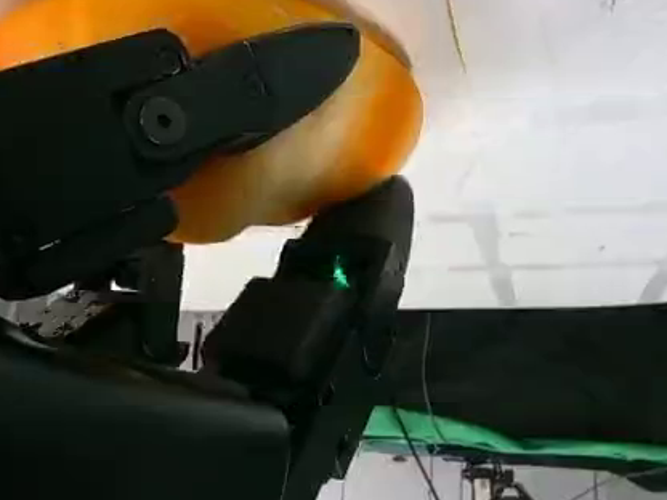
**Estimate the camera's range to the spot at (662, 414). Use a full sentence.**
Judging by eye, the spot at (662, 414) is 27.5 in from the camera.

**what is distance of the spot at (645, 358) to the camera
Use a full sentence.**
The depth of the spot at (645, 358) is 28.2 in.

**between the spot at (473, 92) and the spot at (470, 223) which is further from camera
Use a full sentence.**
Between the spot at (470, 223) and the spot at (473, 92), the one that lies farther from the camera is the spot at (470, 223).

